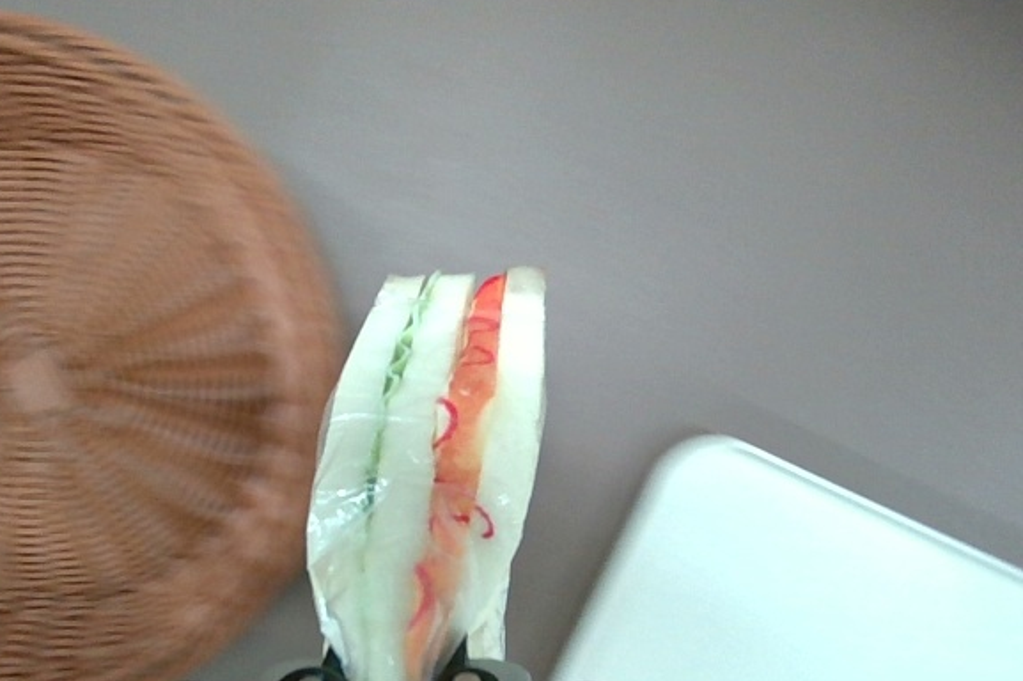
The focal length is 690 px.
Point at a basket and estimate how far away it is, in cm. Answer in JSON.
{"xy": [59, 380], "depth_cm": 31.9}
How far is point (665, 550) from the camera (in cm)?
34.8
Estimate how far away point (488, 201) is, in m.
0.328
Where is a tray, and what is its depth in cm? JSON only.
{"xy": [809, 628], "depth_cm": 35.6}
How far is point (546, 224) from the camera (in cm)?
33.0
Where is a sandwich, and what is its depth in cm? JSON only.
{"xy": [428, 506], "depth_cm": 14.0}
